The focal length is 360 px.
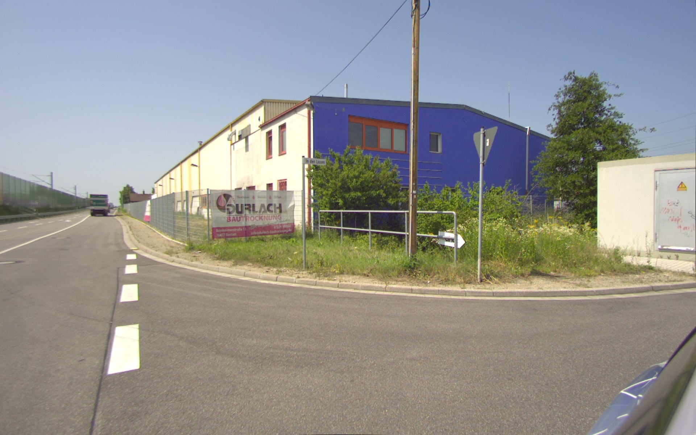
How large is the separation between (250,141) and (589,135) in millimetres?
21849

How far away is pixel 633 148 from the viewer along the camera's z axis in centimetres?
2148

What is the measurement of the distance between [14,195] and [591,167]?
77.7 m

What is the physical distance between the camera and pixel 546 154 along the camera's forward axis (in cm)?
2380

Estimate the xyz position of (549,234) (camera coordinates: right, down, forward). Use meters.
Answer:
(5.48, 0.55, 9.56)

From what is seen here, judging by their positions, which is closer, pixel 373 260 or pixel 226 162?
pixel 373 260

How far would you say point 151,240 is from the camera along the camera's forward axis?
54.8ft

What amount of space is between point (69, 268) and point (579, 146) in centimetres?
2582

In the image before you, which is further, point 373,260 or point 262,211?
point 262,211

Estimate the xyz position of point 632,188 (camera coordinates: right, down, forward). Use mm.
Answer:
(8830, -735, 10997)

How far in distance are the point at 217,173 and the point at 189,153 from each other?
15.3 m

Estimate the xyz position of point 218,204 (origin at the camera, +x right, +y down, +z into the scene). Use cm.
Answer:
(-463, -30, 1337)

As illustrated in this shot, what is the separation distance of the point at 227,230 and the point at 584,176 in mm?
20098

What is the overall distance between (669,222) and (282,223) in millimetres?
12654

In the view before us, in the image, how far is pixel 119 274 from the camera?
835 cm

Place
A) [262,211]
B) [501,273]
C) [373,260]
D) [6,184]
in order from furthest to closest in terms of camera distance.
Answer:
[6,184] > [262,211] > [373,260] > [501,273]

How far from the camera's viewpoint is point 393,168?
16350 millimetres

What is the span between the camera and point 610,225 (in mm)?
11507

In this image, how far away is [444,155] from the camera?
21946 mm

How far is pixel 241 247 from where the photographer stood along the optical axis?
38.7 feet

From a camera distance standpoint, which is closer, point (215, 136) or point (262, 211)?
point (262, 211)

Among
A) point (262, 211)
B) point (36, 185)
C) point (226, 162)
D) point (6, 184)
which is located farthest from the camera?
point (36, 185)

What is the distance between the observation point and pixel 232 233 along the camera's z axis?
13.6 meters
